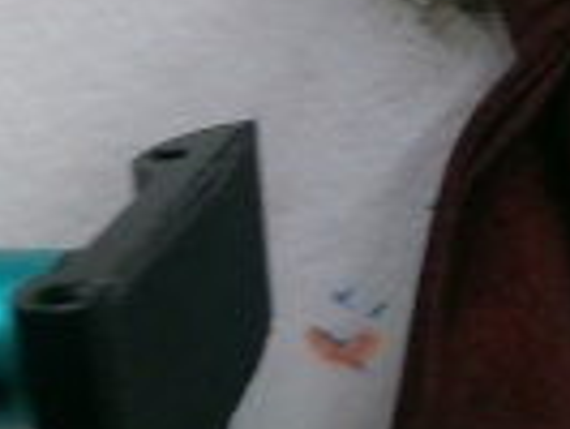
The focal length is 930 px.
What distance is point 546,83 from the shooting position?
9.3 centimetres

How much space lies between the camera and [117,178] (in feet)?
0.439

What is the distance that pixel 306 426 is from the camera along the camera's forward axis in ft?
0.409

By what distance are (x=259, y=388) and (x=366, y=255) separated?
0.86 inches

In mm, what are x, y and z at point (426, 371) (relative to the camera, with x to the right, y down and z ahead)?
(14, 16, 94)

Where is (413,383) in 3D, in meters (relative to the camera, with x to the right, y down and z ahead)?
(0.013, 0.017, 0.095)

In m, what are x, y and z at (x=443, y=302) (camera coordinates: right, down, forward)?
(0.016, 0.009, 0.095)

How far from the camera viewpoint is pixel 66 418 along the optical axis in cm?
7.3

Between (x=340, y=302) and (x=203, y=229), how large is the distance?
43 mm

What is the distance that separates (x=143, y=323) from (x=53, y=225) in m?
0.063

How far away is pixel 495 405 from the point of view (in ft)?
0.300

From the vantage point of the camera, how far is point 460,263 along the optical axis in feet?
0.314

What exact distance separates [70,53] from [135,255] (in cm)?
6.9

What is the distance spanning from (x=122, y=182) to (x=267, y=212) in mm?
20

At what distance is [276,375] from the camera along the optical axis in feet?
0.414

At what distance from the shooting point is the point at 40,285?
0.245 feet

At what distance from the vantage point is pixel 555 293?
3.63 inches
